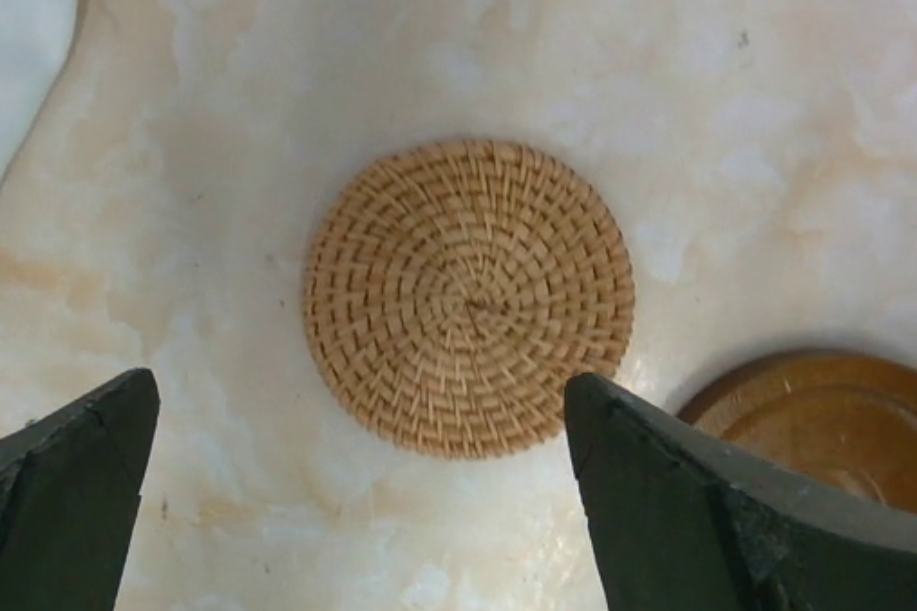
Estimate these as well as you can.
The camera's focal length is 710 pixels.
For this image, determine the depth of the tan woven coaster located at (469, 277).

0.210 meters.

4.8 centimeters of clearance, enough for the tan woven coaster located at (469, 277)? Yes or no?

No.

